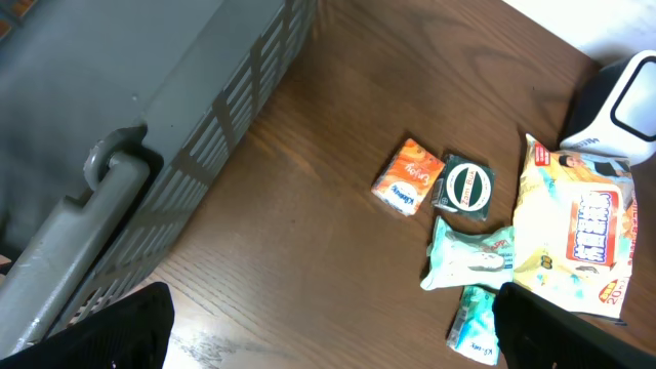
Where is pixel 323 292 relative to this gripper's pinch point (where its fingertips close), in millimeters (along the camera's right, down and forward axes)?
(-7, 86, 275)

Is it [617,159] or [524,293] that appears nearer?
[524,293]

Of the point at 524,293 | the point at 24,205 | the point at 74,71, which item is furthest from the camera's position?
the point at 74,71

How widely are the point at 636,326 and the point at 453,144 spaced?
338 millimetres

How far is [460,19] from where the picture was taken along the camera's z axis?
44.3cm

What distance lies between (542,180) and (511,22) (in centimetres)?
23.2

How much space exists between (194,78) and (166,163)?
1.13 inches

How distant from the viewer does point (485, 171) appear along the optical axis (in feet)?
1.29

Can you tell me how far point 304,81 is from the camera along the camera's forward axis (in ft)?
1.30

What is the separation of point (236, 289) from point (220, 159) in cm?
15.3

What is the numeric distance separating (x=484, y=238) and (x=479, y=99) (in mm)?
179

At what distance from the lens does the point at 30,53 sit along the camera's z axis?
0.32 metres

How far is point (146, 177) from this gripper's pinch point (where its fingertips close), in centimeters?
6.4

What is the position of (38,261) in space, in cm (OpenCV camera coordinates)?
(-7.7, 2.0, 8.7)

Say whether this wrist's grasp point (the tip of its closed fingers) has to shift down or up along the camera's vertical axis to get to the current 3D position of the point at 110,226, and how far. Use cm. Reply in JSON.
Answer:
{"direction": "up", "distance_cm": 2.2}

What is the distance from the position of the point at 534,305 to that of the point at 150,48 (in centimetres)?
39.2

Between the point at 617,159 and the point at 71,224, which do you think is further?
the point at 617,159

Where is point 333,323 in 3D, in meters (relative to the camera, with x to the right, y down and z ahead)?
(0.004, 0.153, 0.367)

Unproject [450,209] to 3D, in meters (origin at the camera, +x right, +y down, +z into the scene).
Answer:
(0.138, 0.028, 0.382)

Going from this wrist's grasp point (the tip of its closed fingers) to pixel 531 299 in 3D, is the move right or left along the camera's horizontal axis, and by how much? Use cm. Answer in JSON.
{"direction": "right", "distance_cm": 4.9}

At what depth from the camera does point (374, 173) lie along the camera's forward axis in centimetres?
39.7

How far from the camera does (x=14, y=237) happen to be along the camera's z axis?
30.2cm

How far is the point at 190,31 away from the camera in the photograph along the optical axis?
0.35 m

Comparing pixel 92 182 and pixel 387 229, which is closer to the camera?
pixel 92 182

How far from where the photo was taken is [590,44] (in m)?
0.46

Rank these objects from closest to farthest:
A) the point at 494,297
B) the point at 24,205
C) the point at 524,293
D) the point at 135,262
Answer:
the point at 524,293 < the point at 135,262 < the point at 24,205 < the point at 494,297

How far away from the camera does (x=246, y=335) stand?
0.35 m
